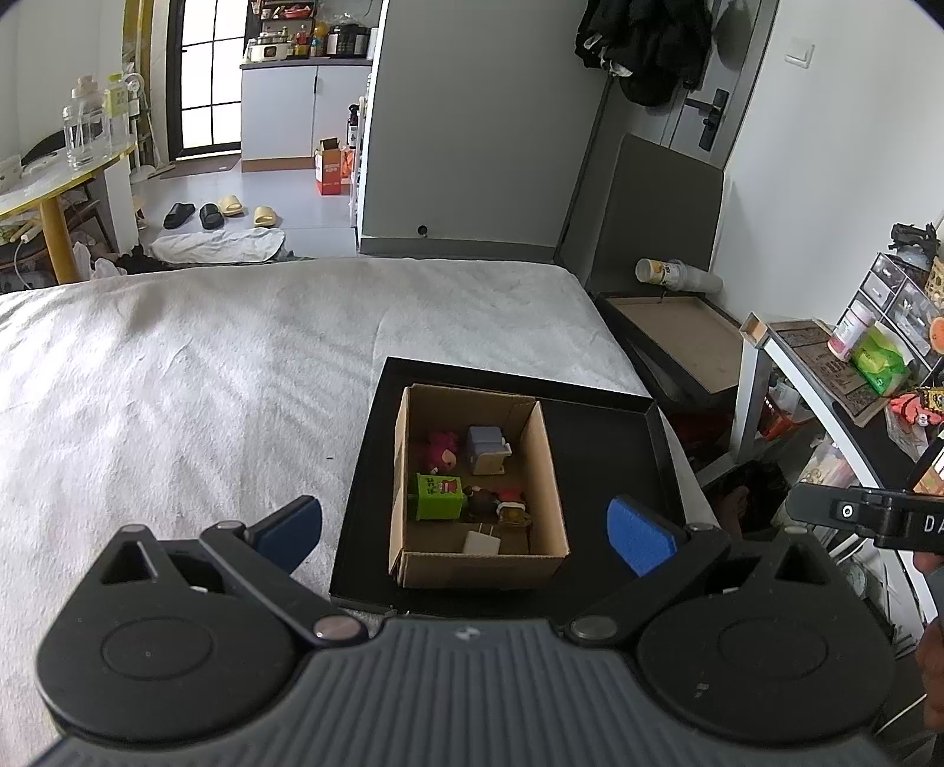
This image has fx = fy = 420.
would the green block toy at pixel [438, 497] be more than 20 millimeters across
yes
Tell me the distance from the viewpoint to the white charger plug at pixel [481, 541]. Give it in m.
0.400 meters
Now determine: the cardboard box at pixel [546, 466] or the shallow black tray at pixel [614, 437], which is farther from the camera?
the shallow black tray
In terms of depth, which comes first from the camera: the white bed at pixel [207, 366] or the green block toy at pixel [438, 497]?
the green block toy
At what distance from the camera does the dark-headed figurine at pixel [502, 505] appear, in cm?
43.3 centimeters
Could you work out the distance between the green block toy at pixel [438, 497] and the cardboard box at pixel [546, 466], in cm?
11.3 centimeters
